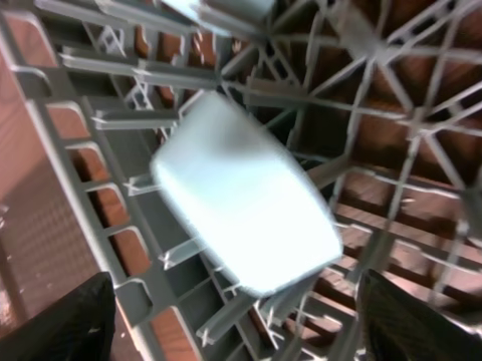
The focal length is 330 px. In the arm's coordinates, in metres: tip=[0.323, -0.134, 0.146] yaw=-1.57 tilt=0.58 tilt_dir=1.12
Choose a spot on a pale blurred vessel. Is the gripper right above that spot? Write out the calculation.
Pale blurred vessel: at (244, 205)
Spot straight below the gripper: (305, 238)
Error right in the image ≈ -0.024 m
Error up in the image ≈ 0.014 m
Image right, in the arm's axes = (cos(yaw), sin(yaw)) = (cos(-1.57), sin(-1.57)) = (0.001, -1.000)
Image up, in the arm's axes = (-sin(yaw), cos(yaw)) = (1.000, 0.001)
Move = error right · image right + error up · image up = -0.024 · (0.001, -1.000) + 0.014 · (1.000, 0.001) = (0.014, 0.024) m
Target = tip + move = (0.323, -0.134) + (0.014, 0.024) = (0.337, -0.110) m
Length of the move = √(0.014² + 0.024²) = 0.028 m
Lined up (within 0.02 m)? 0.028 ≥ 0.02, so no
